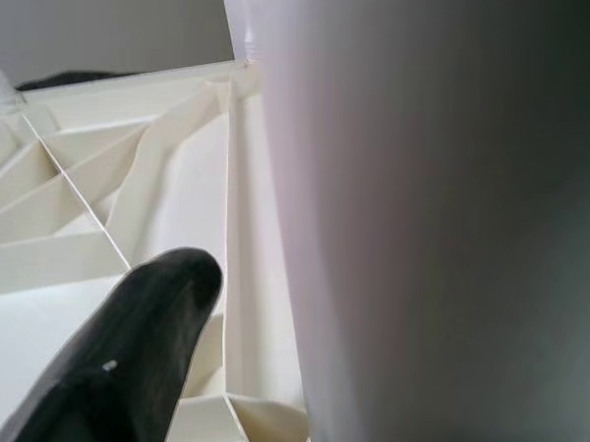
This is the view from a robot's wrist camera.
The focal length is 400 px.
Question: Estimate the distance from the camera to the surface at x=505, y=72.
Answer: 8.9 cm

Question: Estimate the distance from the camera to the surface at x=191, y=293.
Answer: 8.2 cm

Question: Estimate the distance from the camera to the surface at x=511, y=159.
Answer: 9.7 cm

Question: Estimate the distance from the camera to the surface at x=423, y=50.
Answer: 10.5 cm

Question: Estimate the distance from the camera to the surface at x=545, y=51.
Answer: 8.4 cm

